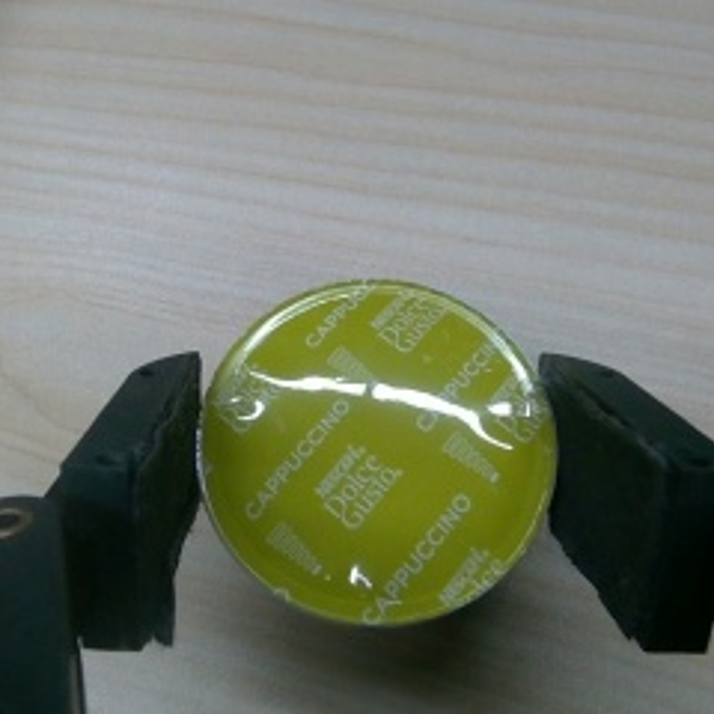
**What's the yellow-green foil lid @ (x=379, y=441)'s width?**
~4.5 centimetres.

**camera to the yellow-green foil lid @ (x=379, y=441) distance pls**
~8.1 centimetres.

